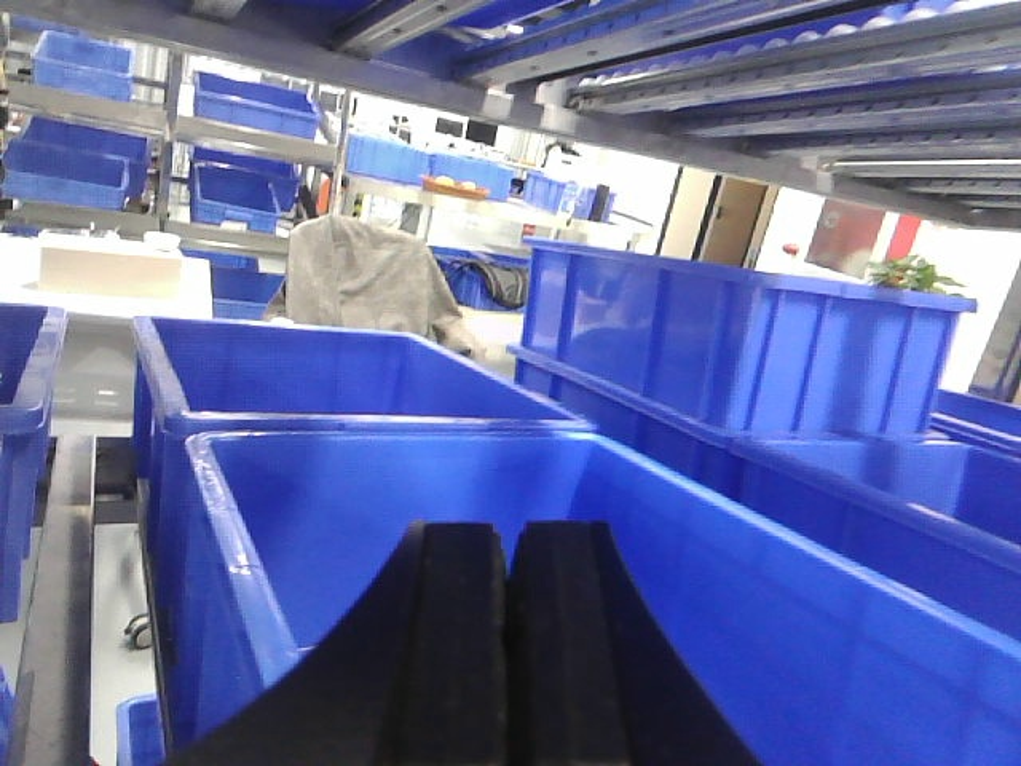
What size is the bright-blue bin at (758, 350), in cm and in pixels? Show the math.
Physical size: about 52.3 cm
Edge pixels: (526, 318), (938, 376)
Apparent size = sqrt((938 - 526)^2 + (376 - 318)^2) = 416 px
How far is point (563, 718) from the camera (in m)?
0.078
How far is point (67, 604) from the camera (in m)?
0.539
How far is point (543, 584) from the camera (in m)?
0.101
